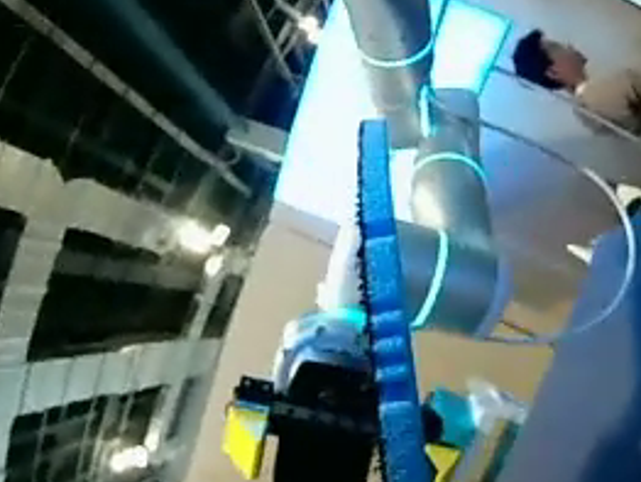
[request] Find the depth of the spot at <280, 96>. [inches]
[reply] Approximately 281.0 inches.
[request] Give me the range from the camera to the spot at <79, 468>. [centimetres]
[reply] Approximately 596.7 centimetres.
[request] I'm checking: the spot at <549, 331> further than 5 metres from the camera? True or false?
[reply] False.
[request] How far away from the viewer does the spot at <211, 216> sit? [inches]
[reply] Approximately 280.6 inches.
